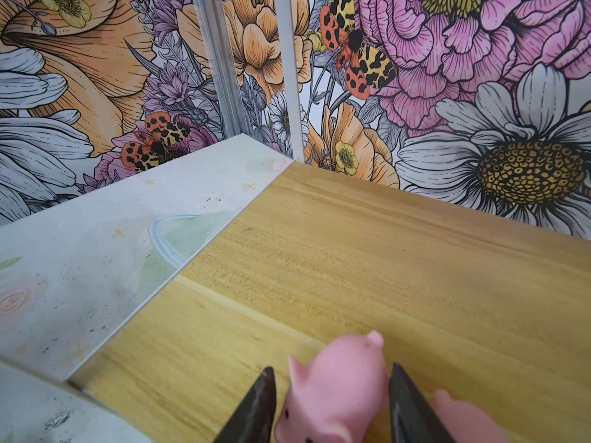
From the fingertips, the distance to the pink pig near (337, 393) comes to 0.7in.
